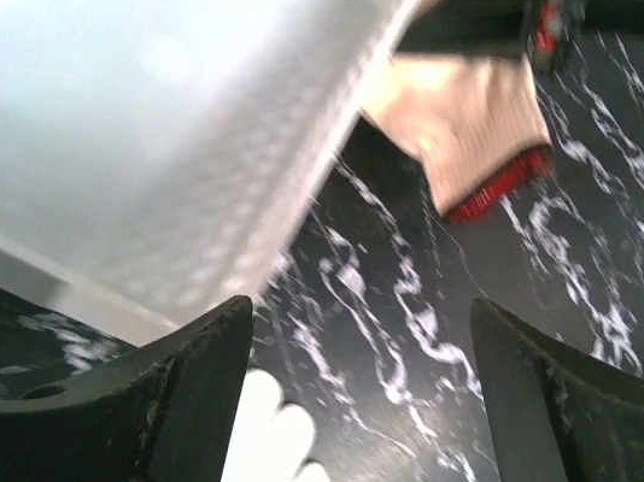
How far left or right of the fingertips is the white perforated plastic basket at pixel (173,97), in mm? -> Best guess: 114 mm to the left.
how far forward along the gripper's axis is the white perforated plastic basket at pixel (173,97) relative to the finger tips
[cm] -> I'd say 17 cm.
